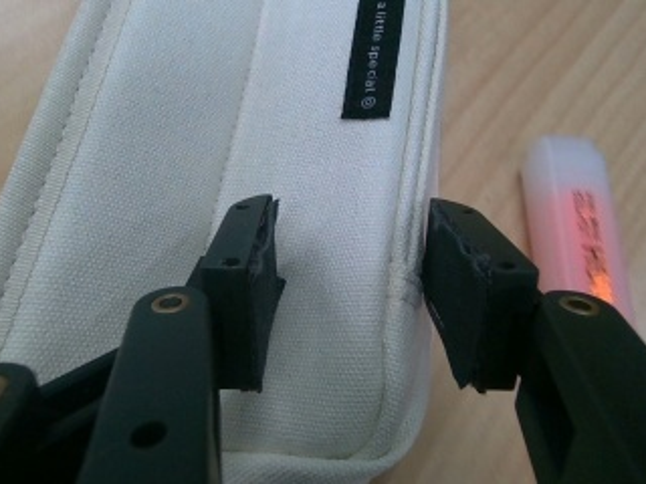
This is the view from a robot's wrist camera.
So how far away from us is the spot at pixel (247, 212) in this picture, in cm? Roughly 9.7 cm.
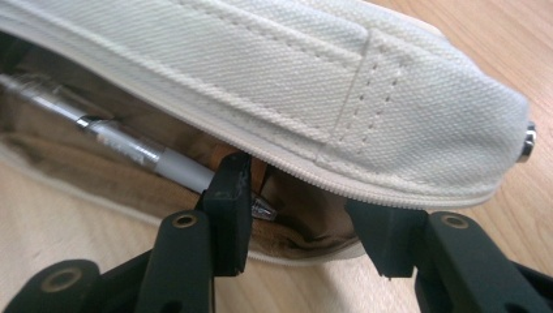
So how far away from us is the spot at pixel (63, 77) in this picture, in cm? Roughly 14.4 cm.
